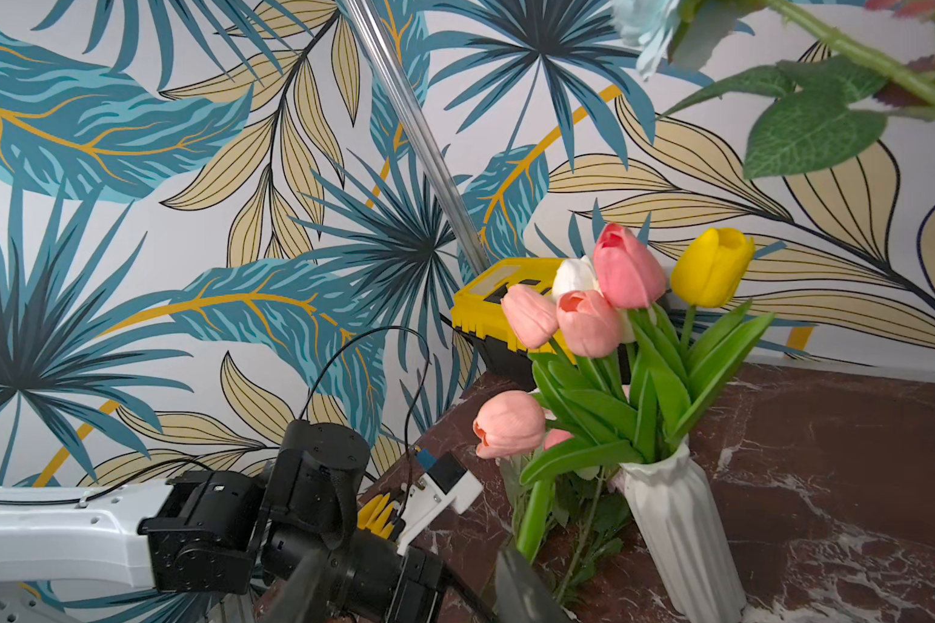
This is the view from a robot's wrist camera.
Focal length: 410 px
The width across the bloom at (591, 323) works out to 36 mm.
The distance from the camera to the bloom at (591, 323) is 235 mm.
